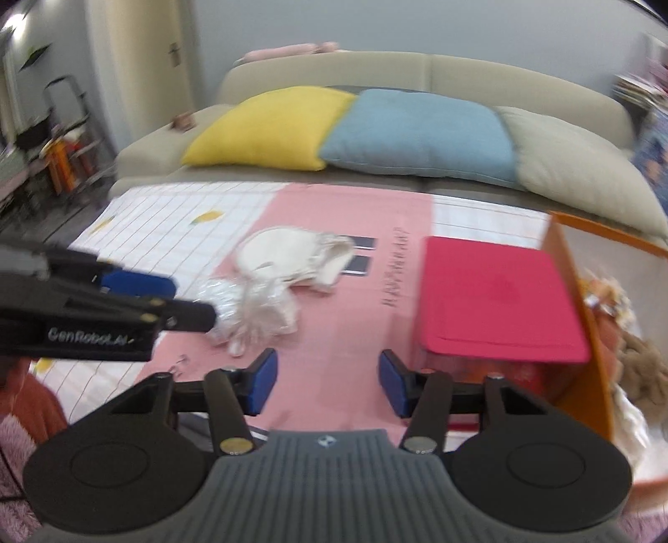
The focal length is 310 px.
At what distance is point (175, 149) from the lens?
876 mm

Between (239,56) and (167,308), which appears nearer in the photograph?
(167,308)

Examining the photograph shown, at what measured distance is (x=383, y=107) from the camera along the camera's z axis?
653 millimetres

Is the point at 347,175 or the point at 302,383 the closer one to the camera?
the point at 302,383

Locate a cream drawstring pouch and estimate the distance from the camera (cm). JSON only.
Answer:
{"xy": [292, 255], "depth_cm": 42.6}

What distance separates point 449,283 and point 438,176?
1.513 ft

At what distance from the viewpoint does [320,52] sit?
3.802 ft

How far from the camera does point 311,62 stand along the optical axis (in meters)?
1.113

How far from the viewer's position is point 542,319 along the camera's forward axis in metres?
0.173

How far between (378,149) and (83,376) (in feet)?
2.063

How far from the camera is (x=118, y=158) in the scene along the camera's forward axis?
0.864m

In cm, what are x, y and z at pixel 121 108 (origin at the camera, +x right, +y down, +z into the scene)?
(-161.2, -134.3, 175.6)

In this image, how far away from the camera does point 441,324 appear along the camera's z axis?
0.180 metres

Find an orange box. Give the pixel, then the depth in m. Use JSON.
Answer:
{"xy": [585, 301], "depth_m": 0.179}

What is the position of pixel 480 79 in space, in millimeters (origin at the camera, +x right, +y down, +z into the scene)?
(589, -785, 927)

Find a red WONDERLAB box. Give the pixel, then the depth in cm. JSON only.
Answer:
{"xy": [496, 301], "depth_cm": 18.9}

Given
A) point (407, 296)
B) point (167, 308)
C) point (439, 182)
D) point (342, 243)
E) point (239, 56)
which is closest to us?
point (167, 308)

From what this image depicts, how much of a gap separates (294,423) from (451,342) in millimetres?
160

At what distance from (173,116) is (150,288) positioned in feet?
9.659

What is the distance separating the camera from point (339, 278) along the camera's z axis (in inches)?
15.49
